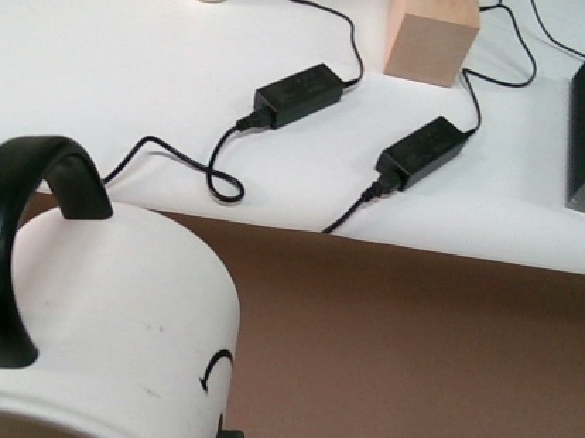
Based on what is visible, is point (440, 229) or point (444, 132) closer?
point (440, 229)

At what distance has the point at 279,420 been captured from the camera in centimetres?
45.1

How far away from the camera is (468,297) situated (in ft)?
1.84

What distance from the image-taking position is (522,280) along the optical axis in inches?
23.06

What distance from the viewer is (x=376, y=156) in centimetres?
67.0

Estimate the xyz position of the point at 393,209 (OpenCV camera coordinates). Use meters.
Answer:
(0.111, -0.009, 0.626)

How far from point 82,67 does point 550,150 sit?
0.60 metres

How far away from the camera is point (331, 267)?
55.4 cm

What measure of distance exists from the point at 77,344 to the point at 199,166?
498 mm

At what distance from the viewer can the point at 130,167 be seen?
23.56 inches

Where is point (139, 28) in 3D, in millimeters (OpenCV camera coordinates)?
(-209, -258, 744)

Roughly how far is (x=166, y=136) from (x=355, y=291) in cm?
28.3

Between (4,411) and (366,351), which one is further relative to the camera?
(366,351)

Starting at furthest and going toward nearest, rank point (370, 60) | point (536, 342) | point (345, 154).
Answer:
point (370, 60)
point (345, 154)
point (536, 342)

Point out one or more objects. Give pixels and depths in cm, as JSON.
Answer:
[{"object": "cup", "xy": [95, 336], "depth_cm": 12.8}]

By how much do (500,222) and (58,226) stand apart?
1.871 feet

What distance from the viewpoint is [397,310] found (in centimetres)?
53.8

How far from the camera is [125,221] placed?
16.6cm
